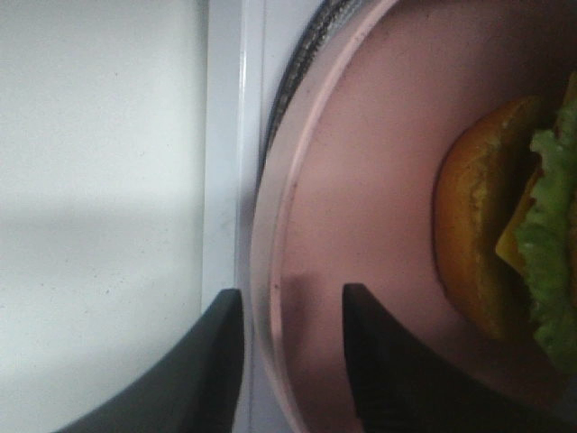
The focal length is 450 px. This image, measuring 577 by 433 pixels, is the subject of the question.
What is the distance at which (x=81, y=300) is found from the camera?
16.5cm

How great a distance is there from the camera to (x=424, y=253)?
7.40 inches

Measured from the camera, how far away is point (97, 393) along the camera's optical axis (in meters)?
0.171

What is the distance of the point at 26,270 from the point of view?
15.4 cm

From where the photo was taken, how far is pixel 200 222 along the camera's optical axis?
190 mm

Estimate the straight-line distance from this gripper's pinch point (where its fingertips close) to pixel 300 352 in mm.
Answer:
36

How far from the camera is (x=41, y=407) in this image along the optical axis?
159 millimetres

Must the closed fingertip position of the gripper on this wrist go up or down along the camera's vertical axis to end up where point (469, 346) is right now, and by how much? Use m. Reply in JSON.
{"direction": "down", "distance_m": 0.025}

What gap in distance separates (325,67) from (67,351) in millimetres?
134

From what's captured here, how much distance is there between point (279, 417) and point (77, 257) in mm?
95

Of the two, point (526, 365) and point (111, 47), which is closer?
point (111, 47)

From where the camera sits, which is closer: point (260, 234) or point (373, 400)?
point (373, 400)

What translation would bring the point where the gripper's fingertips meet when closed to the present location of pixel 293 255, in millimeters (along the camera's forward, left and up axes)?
(33, 3, 21)

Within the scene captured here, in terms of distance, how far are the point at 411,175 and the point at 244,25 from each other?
0.085 m

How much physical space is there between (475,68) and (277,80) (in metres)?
0.083

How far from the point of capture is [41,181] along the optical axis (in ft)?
0.503

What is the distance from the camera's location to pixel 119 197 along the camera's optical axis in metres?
0.170

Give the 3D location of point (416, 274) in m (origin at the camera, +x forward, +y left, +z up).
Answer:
(0.187, -0.053, -0.031)

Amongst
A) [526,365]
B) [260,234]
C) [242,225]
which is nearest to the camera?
[260,234]

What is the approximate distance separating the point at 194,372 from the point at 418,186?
0.130 metres

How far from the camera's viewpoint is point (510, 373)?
196 mm

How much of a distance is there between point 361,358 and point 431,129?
0.110 m

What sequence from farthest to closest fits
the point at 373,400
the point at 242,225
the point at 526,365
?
1. the point at 526,365
2. the point at 242,225
3. the point at 373,400

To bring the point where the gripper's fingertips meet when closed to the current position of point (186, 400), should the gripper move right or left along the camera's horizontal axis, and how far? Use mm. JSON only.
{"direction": "left", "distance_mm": 20}

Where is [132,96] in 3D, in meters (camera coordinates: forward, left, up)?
(0.168, 0.058, 0.038)

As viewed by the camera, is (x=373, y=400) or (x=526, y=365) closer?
(x=373, y=400)

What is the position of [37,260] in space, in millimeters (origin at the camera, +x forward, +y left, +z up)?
(155, 86, -21)
